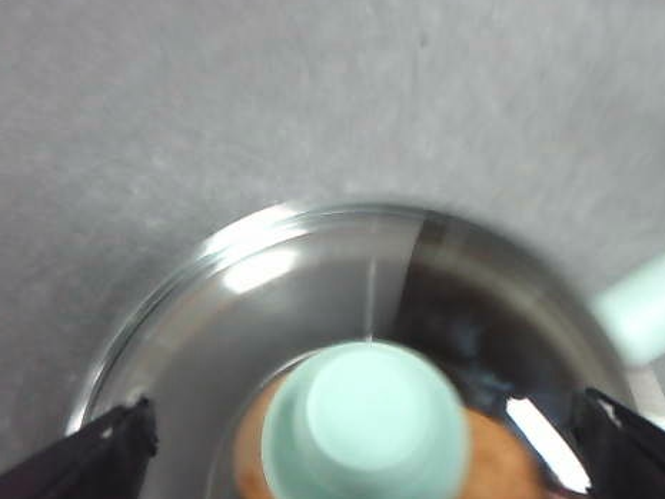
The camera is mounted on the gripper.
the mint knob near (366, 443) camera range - 133 millimeters
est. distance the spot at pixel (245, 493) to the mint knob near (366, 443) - 70 millimeters
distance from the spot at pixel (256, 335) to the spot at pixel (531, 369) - 87 millimeters
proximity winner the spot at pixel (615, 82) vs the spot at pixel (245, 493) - the spot at pixel (245, 493)
